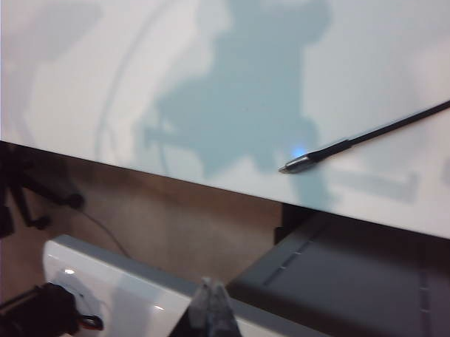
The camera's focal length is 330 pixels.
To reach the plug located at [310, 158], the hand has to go right.
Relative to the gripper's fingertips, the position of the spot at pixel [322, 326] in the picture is lower.
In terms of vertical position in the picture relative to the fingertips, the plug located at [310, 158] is further up.
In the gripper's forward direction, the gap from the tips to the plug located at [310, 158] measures 12.5 centimeters.
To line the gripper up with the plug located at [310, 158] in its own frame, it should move 5.2 centimeters to the right and 3.2 centimeters down.
